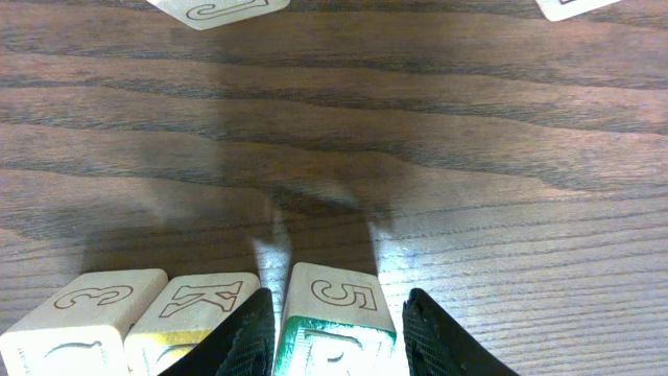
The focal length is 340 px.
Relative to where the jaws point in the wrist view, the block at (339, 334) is 0.002 metres down.
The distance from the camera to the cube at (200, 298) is 0.100 metres.
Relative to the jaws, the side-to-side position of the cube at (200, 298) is 0.039 metres to the left.
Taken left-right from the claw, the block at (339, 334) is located 0.002 metres to the right.
